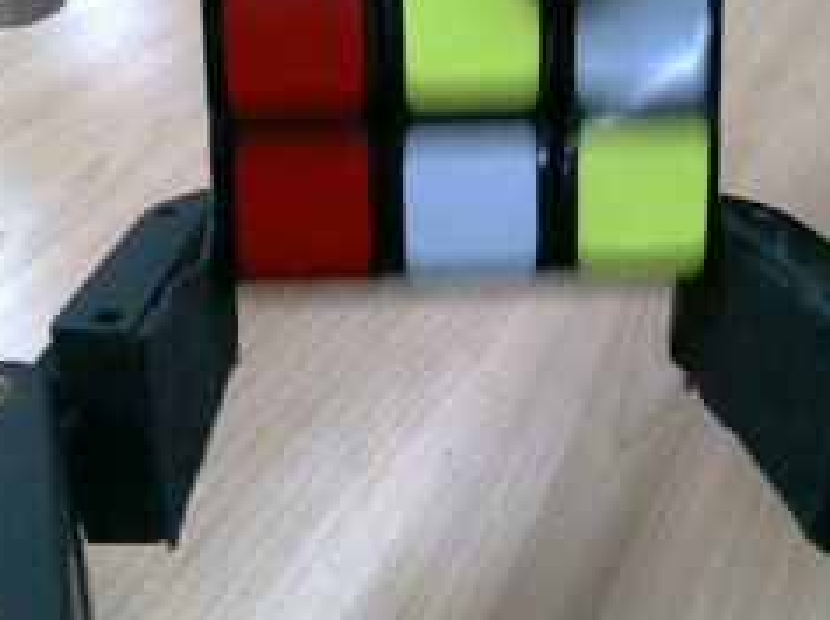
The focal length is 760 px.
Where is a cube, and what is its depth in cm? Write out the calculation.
Position in the image: (464, 75)
Endpoints: (404, 26), (537, 26)
Apparent size = 537 - 404 = 133 px
Actual size: about 1.7 cm
Depth = focal length * actual size / apparent size = 760 * 1.7 / 133 = 9.7 cm
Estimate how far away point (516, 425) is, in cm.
19.9
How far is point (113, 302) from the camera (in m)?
0.07
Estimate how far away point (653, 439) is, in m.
0.19
